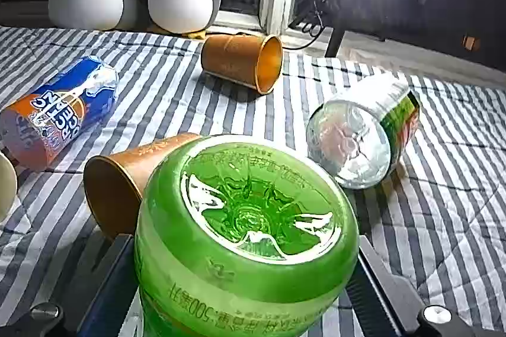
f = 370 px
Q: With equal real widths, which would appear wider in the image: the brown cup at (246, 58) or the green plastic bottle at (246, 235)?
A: The green plastic bottle
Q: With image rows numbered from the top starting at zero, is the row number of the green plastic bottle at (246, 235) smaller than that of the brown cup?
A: No
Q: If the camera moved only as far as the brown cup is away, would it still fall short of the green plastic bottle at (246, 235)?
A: No
